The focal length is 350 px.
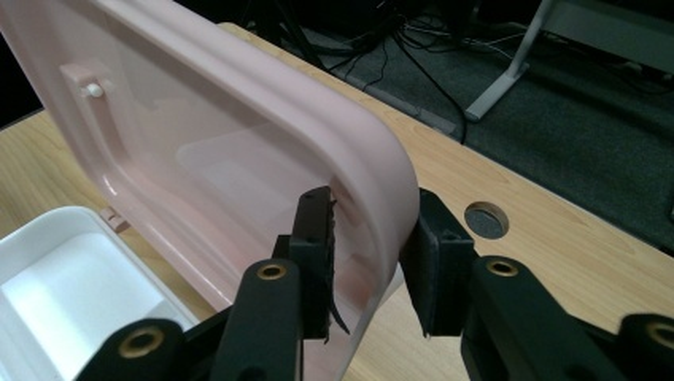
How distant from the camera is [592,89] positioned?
153.4 cm

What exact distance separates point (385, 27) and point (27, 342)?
5.569 ft

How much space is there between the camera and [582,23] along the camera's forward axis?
1.286m

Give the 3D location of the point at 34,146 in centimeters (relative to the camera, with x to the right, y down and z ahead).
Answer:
(-37.9, -5.4, 43.0)

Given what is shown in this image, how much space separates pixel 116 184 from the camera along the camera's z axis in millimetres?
266

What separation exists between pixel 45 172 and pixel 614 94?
197.0 centimetres

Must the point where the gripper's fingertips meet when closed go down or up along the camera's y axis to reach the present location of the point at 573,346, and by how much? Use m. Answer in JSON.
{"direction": "down", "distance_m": 0.016}

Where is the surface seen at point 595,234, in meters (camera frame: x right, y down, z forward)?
(0.286, 0.049, 0.379)

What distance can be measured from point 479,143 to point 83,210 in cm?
131.0

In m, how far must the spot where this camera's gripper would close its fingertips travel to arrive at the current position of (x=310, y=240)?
0.039

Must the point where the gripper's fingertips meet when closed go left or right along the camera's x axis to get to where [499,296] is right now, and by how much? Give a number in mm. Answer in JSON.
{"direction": "right", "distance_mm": 20}

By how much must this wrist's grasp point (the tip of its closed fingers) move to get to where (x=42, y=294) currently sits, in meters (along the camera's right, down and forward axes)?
(-0.202, 0.062, 0.113)

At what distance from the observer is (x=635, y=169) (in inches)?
49.36

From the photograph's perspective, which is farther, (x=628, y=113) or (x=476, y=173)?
(x=628, y=113)

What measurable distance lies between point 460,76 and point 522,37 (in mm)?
509

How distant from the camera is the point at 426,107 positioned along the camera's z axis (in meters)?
1.424

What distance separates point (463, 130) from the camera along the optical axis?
1.346 meters

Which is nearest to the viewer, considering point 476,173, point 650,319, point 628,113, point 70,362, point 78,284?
point 650,319

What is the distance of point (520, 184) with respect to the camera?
0.416 metres

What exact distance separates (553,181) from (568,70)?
2.423 feet

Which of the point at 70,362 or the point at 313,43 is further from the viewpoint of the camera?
the point at 313,43

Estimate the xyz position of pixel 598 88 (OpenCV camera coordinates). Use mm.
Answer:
(1182, -461, 1546)

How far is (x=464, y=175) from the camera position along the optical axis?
42.2 cm

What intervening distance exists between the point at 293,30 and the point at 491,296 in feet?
4.875

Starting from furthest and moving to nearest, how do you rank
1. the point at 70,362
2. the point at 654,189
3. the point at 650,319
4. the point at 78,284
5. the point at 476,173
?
the point at 654,189 → the point at 476,173 → the point at 78,284 → the point at 70,362 → the point at 650,319

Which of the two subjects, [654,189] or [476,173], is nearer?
[476,173]

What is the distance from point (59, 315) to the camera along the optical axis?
219 mm
